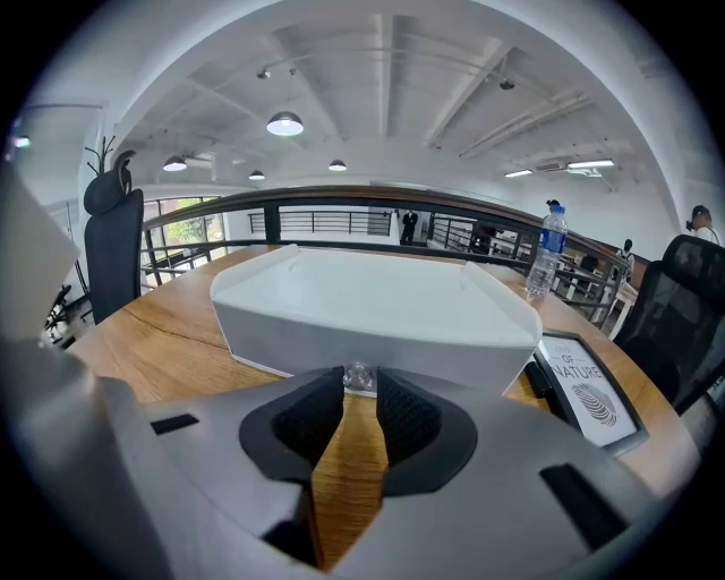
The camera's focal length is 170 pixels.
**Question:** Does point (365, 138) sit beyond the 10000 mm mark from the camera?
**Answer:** No

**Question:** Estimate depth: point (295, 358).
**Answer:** 12.3 cm

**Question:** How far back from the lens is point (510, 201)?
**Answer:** 479.9 cm

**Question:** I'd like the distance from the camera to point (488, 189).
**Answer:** 474.8 cm

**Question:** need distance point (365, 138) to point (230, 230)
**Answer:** 550.9 cm

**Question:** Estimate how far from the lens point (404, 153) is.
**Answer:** 451.9 cm

